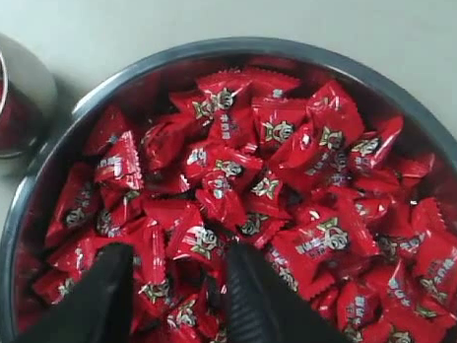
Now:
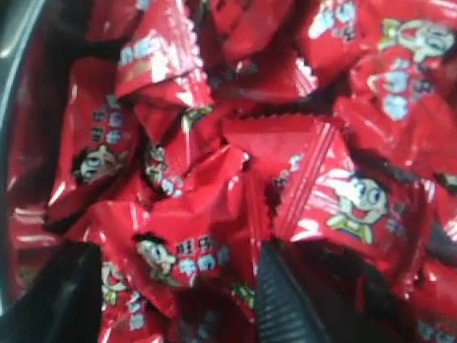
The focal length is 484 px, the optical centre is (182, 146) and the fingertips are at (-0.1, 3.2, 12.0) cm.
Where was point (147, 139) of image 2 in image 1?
[102, 208]
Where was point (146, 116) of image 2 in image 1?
[106, 194]
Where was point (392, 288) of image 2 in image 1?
[220, 287]
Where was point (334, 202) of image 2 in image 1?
[194, 240]
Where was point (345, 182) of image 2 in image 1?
[199, 231]
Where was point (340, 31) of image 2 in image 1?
[200, 162]
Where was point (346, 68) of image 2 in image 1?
[201, 178]
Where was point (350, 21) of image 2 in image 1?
[204, 159]
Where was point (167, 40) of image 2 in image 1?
[125, 158]
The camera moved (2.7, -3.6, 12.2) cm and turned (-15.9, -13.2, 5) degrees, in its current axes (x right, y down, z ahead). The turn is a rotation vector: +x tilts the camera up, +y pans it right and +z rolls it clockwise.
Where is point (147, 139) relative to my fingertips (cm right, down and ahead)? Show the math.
In image 1: (102, 208)
Lens distortion: small
Without the rotation = (102, 208) rotated by (15.9, 13.2, -5) degrees = (215, 74)
Parallax in x = 215 - 147 = 68 px
Pixels from centre = 215 - 182 = 33 px
Depth = (focal length * move right - pixels from centre * move ahead) / parallax = (484 * 2.7 - 33 * 12.2) / 68 = (1306.8 - 402.6) / 68 = 904.2 / 68 = 13.3 cm
Right of the camera = (x - centre x) * depth / focal length = (147 - 182) * 13.3 / 484 = -1.0 cm
Down from the camera = (y - centre y) * depth / focal length = (139 - 146) * 13.3 / 484 = -0.2 cm
From the fingertips = (right, down, depth) - fingertips = (-1.0, -0.2, 13.3) - (-0.1, 3.2, 12.0) = (-0.9, -3.4, 1.3) cm
Between the fingers? no
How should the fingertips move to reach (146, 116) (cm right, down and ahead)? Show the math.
In image 1: (106, 194)
Lens distortion: small
Without the rotation = (106, 194) rotated by (15.9, 13.2, -5) degrees = (217, 60)
Parallax in x = 217 - 146 = 71 px
Pixels from centre = 217 - 182 = 35 px
Depth = (focal length * move right - pixels from centre * move ahead) / parallax = (484 * 2.7 - 35 * 12.2) / 71 = (1306.8 - 427) / 71 = 879.8 / 71 = 12.4 cm
Right of the camera = (x - centre x) * depth / focal length = (146 - 182) * 12.4 / 484 = -0.9 cm
Down from the camera = (y - centre y) * depth / focal length = (116 - 146) * 12.4 / 484 = -0.8 cm
From the fingertips = (right, down, depth) - fingertips = (-0.9, -0.8, 12.4) - (-0.1, 3.2, 12.0) = (-0.8, -4.0, 0.4) cm
Between the fingers? no
